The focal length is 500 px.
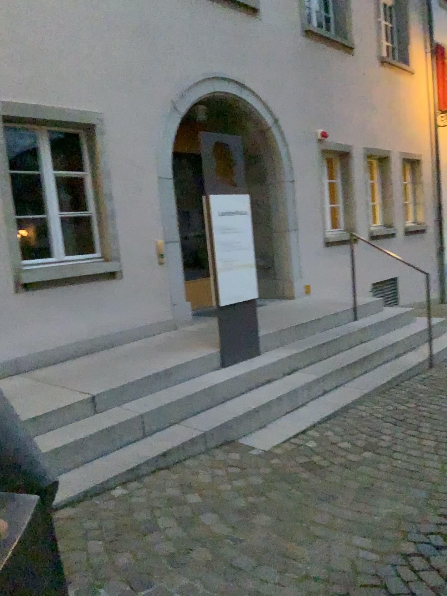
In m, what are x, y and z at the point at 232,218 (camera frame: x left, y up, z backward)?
(-0.09, 0.64, -4.34)

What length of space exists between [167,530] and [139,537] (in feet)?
0.46

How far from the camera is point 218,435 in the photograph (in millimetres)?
3506

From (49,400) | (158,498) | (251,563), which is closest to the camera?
(251,563)

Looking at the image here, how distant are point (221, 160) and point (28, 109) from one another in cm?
174

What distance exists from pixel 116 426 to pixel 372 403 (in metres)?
2.18

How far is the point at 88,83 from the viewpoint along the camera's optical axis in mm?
4699

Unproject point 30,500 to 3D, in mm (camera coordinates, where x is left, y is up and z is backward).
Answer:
(423, -460, -1090)

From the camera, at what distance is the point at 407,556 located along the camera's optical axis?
2.21 m

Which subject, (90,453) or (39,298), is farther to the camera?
(39,298)

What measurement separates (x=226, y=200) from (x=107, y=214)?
4.35 ft

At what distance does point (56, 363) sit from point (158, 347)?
92cm

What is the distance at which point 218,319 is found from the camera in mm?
4332

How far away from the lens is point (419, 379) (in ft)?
15.4

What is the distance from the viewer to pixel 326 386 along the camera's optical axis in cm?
444

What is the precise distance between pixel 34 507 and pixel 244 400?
2899mm

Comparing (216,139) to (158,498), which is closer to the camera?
(158,498)

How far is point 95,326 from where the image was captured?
484cm

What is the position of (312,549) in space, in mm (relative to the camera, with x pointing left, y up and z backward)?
(-409, -1180, -2268)

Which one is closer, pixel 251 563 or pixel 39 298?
pixel 251 563

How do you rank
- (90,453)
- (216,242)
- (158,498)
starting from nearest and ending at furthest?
1. (158,498)
2. (90,453)
3. (216,242)

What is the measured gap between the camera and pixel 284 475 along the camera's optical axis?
2998 mm

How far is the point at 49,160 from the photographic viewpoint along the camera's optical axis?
464cm
